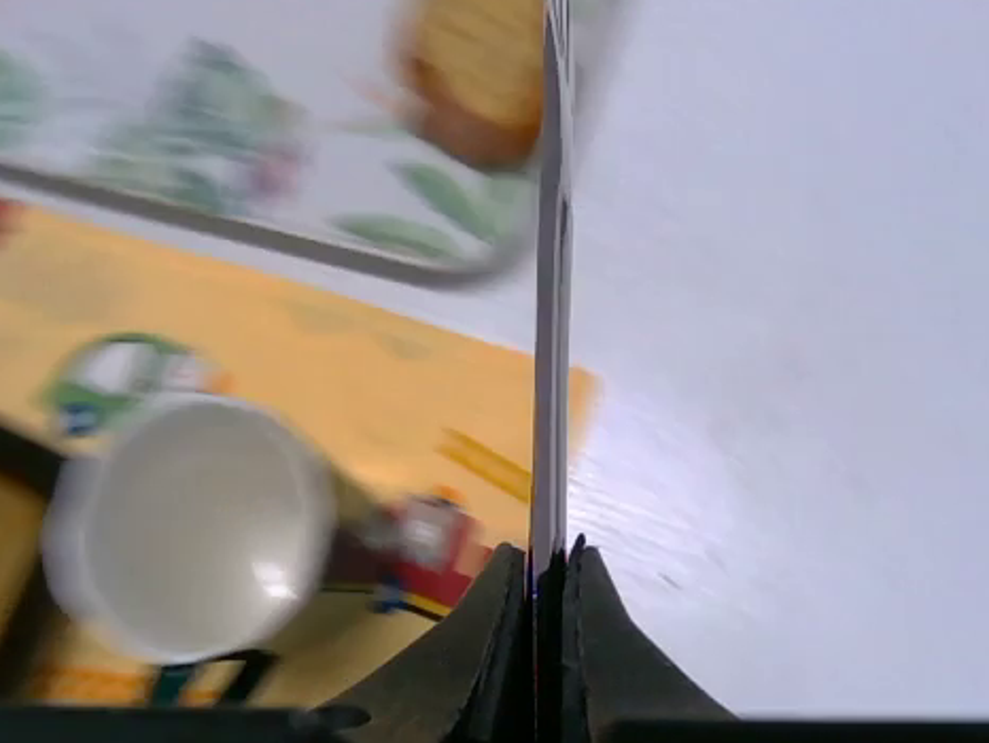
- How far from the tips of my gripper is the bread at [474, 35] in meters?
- roughly 0.316m
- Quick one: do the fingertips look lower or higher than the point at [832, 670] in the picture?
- higher
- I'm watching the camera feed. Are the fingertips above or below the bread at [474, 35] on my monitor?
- below
